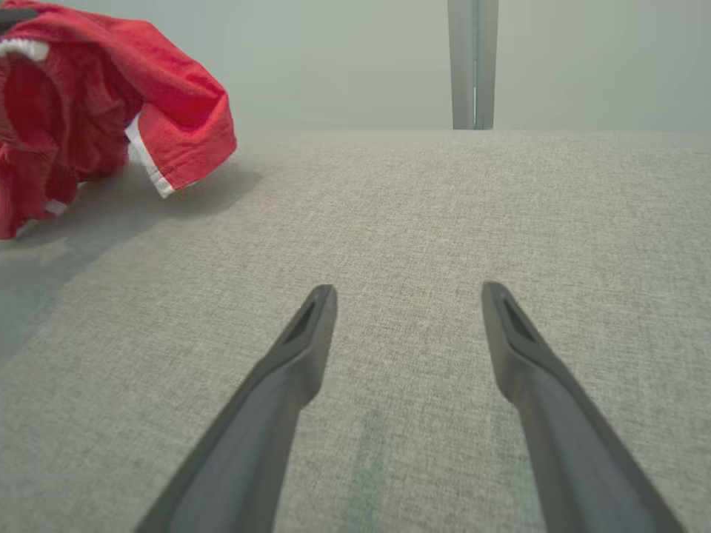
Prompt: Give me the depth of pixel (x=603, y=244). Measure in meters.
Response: 0.175 m

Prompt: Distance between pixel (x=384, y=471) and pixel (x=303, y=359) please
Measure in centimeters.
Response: 7.4 cm

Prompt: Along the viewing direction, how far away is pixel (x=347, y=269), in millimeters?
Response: 208 mm

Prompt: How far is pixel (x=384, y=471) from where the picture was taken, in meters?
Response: 0.130 m

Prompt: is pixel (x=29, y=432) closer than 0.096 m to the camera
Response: no

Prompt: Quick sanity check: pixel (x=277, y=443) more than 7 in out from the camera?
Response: no

